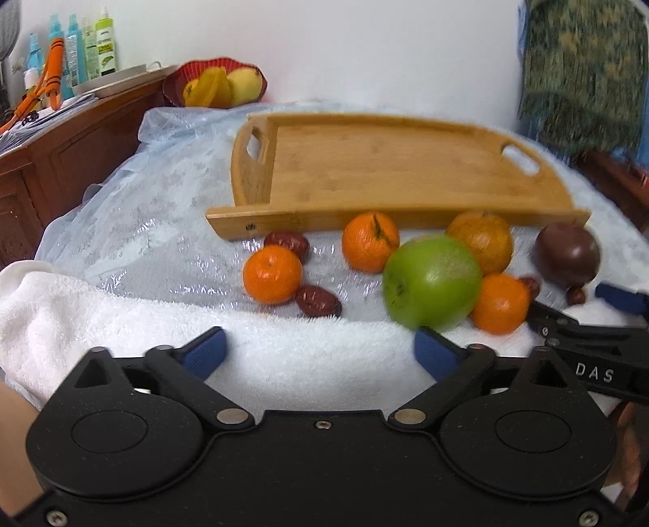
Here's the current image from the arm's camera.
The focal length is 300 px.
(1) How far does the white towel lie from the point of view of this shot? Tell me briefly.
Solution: 144 mm or so.
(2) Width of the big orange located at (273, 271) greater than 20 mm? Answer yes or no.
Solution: yes
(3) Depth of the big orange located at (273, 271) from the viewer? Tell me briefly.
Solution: About 173 mm.
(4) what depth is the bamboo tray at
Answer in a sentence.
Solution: The depth is 297 mm.
